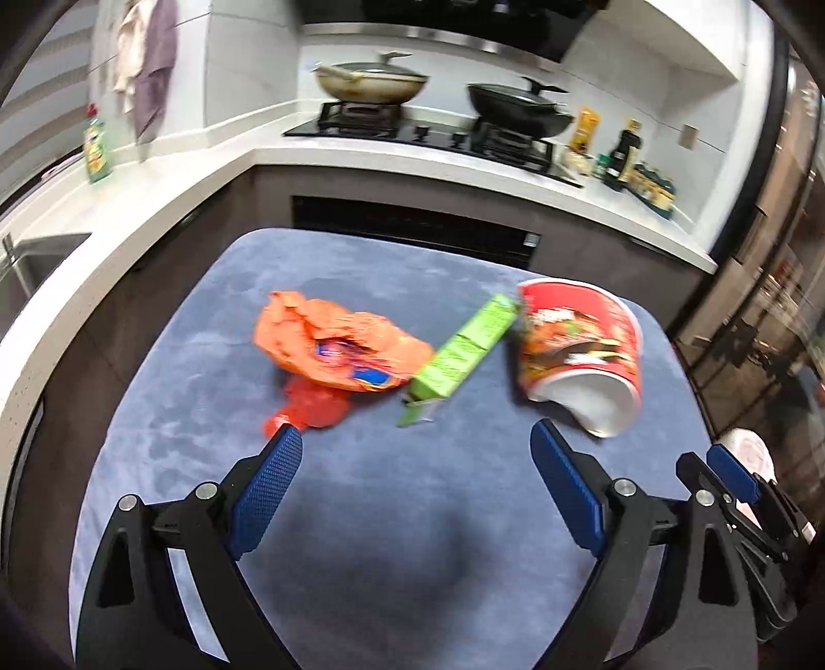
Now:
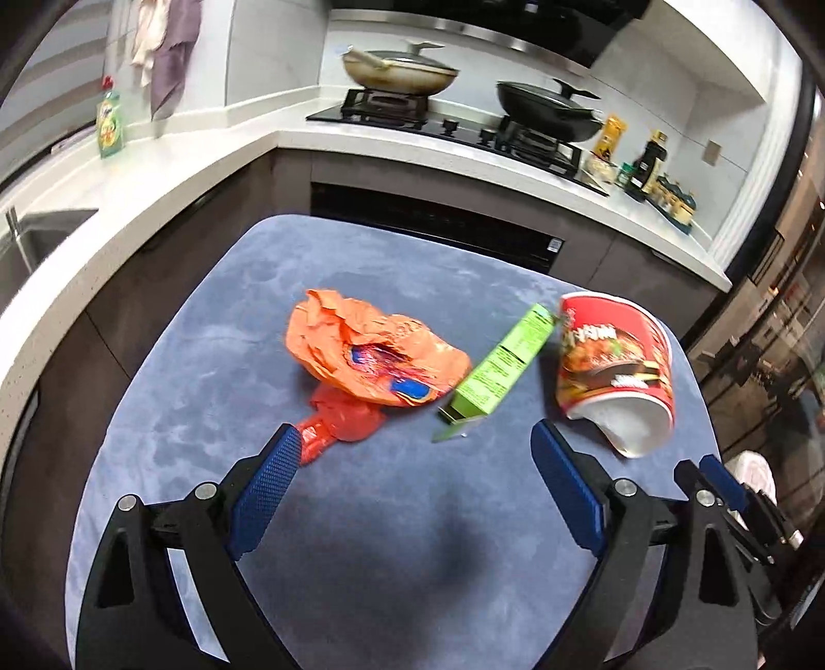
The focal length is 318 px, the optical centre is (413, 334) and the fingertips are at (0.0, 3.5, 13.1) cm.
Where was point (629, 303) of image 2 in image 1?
[589, 286]
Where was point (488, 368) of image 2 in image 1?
[445, 355]
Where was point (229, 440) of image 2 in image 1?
[215, 432]
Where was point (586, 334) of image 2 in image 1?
[541, 318]
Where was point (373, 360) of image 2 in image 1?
[337, 352]
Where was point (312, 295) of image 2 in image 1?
[274, 296]
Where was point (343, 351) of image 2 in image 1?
[308, 345]
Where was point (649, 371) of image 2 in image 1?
[607, 348]
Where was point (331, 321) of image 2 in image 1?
[294, 318]
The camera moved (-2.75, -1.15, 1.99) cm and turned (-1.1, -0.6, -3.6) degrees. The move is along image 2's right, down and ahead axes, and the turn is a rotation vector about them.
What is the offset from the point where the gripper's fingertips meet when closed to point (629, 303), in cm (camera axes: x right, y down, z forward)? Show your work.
Same point in image 1: (589, 286)
Lens distortion: too large to triangulate
Depth: about 24.3 cm
Right of the camera: about 19.8 cm
Down from the camera: about -2.9 cm
Offset = (right, down, depth) - fingertips = (19.8, -2.9, 24.3) - (0.0, 3.5, 13.1) = (19.8, -6.4, 11.2) cm
Between the fingers? no
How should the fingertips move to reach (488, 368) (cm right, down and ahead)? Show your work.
Same point in image 1: (445, 355)
Lens distortion: small
Corrected for the turn = (445, 355) rotated by (1.1, 0.6, 3.6) degrees = (447, 351)
Parallax in x = 447 - 488 = -41 px
Pixels from centre = 447 - 413 = 34 px
Depth = (focal length * move right - pixels from centre * move ahead) / parallax = (318 * (-2.75) - 34 * 1.99) / (-41) = (-874.5 - 67.66) / (-41) = -942.16 / (-41) = 23.0 cm
Right of the camera = (x - centre x) * depth / focal length = (488 - 413) * 23.0 / 318 = 5.4 cm
Down from the camera = (y - centre y) * depth / focal length = (368 - 334) * 23.0 / 318 = 2.5 cm
Offset = (right, down, depth) - fingertips = (5.4, 2.5, 23.0) - (0.0, 3.5, 13.1) = (5.4, -1.0, 9.9) cm
Between the fingers? no
